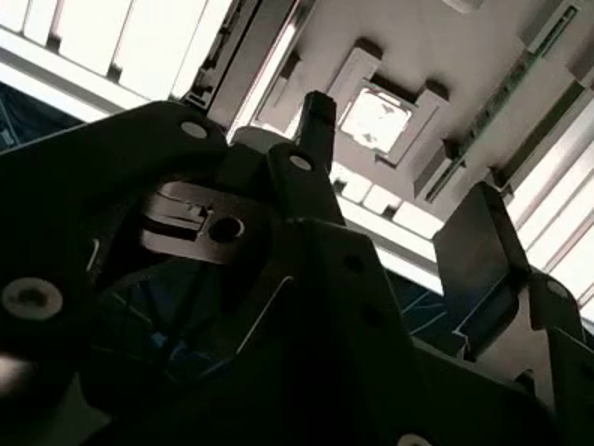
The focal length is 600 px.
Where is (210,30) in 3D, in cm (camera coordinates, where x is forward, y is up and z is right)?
(35.9, 11.5, -5.1)

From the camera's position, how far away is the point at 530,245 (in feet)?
1.324

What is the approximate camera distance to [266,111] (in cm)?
37.3

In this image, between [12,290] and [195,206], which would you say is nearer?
[12,290]

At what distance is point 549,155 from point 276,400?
34.1cm

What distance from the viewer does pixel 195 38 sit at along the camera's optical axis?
14.30 inches

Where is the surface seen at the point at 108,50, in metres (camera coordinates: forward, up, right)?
(0.375, 0.107, -0.116)

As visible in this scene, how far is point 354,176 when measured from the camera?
1.296 ft

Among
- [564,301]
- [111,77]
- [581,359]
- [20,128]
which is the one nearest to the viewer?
[581,359]

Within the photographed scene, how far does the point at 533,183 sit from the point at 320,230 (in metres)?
0.325

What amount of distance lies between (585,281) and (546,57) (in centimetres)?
17.5

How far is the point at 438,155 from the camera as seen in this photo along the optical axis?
36.1 centimetres

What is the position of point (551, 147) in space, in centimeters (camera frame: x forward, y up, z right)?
(35.5, 4.7, 15.8)

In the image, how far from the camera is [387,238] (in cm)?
41.9

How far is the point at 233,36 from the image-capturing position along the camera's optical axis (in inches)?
7.89

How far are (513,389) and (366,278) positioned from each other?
29mm

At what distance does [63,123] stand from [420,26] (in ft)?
3.894

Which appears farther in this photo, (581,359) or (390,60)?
(390,60)

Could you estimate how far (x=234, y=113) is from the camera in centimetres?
21.6

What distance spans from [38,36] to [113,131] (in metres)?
0.321

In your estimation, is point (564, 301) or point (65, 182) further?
point (564, 301)

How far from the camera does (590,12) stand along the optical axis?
0.311 metres

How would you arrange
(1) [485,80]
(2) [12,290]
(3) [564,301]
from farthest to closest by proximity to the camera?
(1) [485,80]
(3) [564,301]
(2) [12,290]
